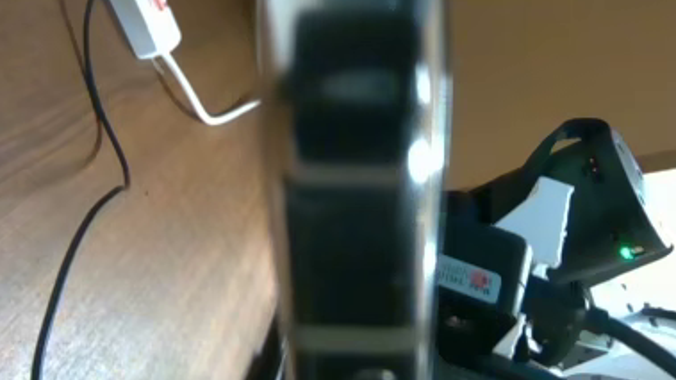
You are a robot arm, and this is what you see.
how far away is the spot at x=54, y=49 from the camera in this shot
46.3 cm
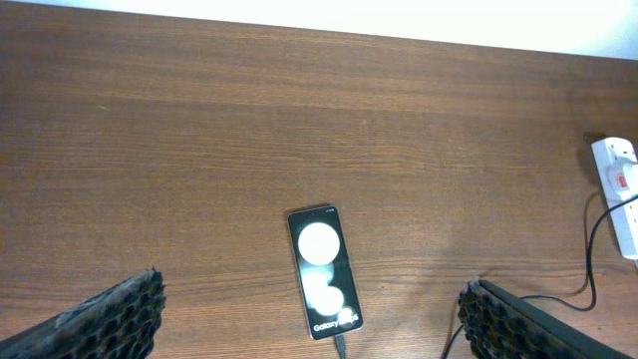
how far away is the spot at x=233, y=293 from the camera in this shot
41.1 cm
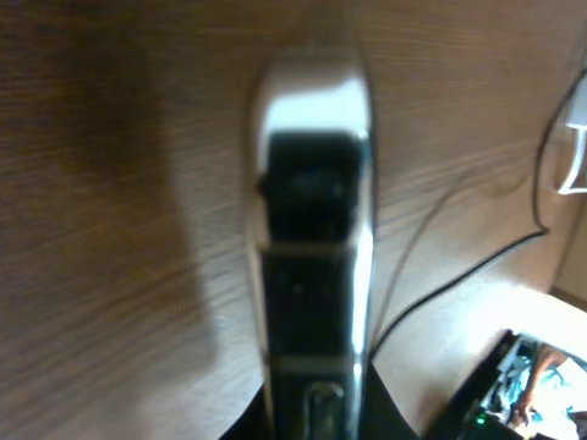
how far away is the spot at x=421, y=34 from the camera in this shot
18.4 cm
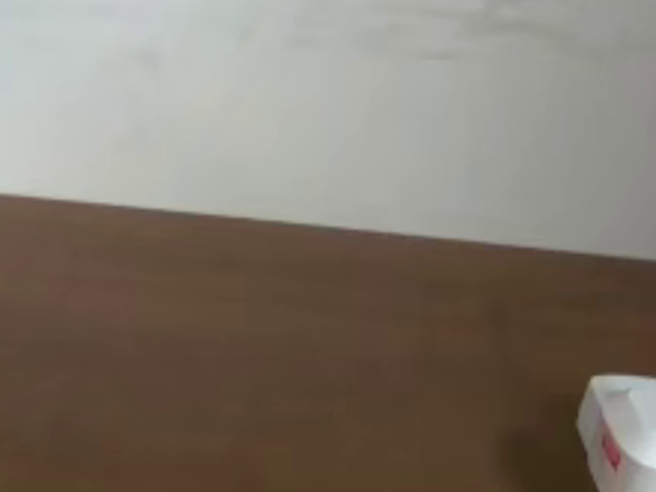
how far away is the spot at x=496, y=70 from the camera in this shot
60.4 cm
